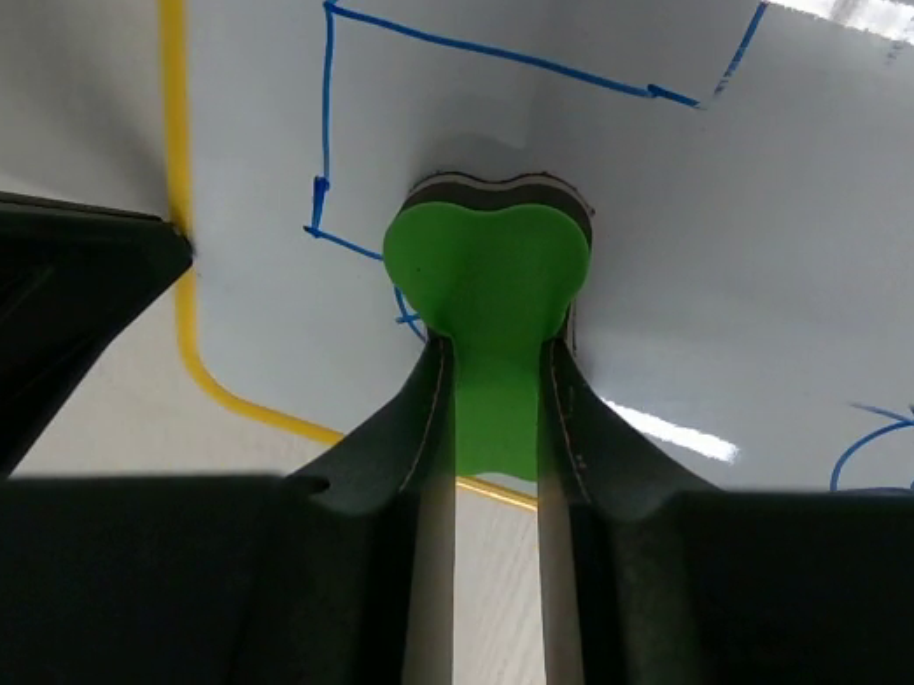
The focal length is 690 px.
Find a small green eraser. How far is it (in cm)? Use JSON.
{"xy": [487, 258], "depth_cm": 14.4}
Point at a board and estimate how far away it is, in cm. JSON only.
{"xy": [781, 56], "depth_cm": 12.5}
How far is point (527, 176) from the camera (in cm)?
14.7
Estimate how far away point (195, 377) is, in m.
0.195
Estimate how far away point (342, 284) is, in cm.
16.9
